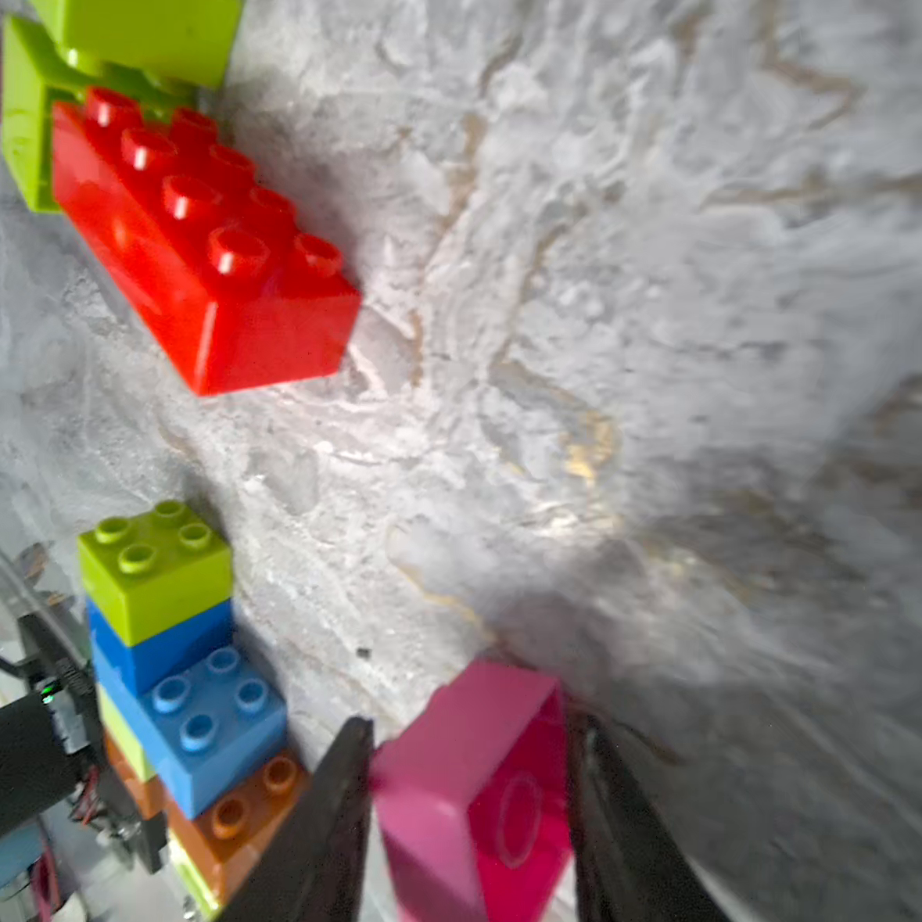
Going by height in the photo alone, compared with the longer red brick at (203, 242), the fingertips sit lower.
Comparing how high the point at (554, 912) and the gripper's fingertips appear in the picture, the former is lower.
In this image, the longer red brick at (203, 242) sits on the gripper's left.
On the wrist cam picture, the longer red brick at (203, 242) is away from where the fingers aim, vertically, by 0.077 m up.
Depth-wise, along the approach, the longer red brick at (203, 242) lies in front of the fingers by 0.032 m.
